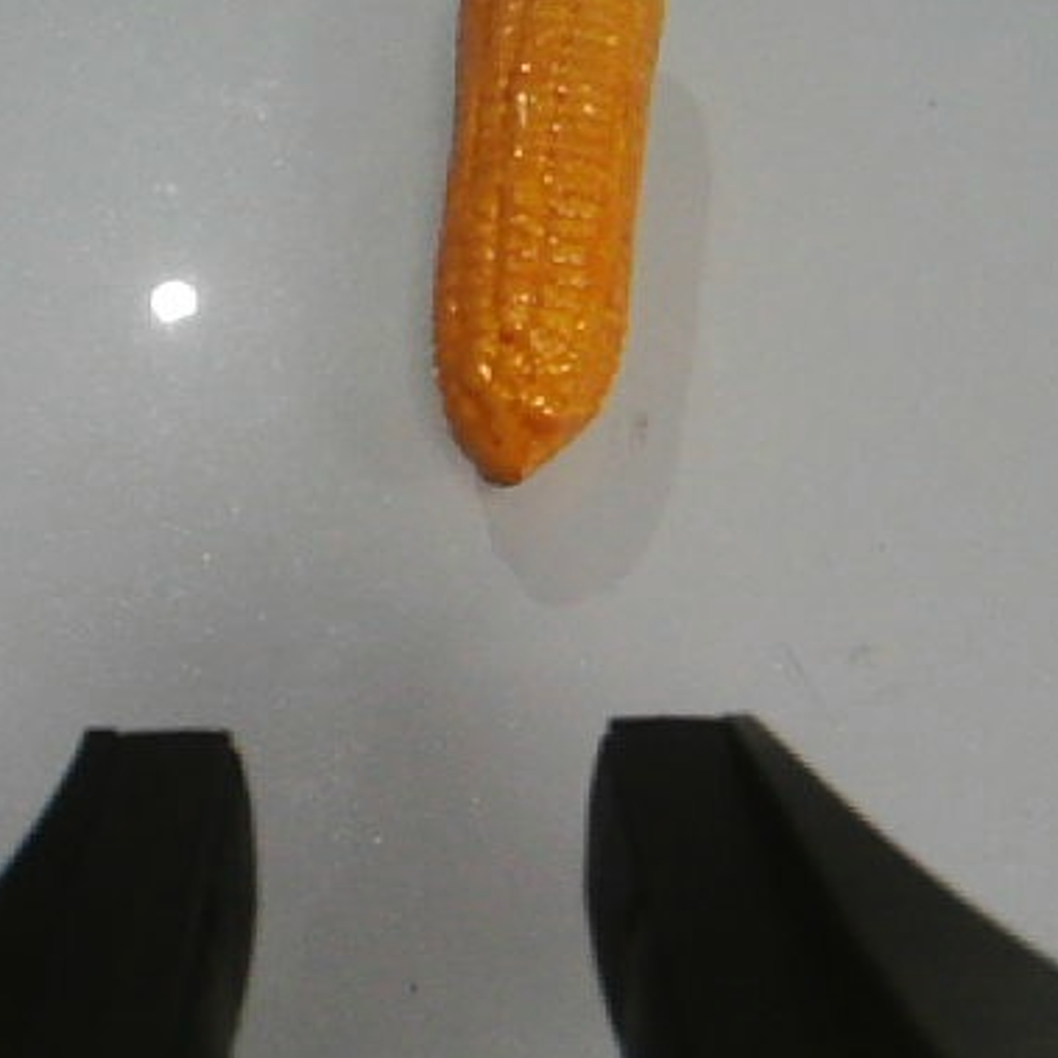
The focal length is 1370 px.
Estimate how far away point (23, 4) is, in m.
0.349
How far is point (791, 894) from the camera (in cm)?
9.0
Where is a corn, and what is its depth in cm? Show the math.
Position in the image: (559, 18)
Opposite edges: (447, 173), (636, 194)
Apparent size = sqrt((636 - 447)**2 + (194 - 173)**2) = 190 px
Real size ~ 3.8 cm
Depth = focal length * real size / apparent size = 1370 * 3.8 / 190 = 27.4 cm
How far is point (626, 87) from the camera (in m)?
0.279
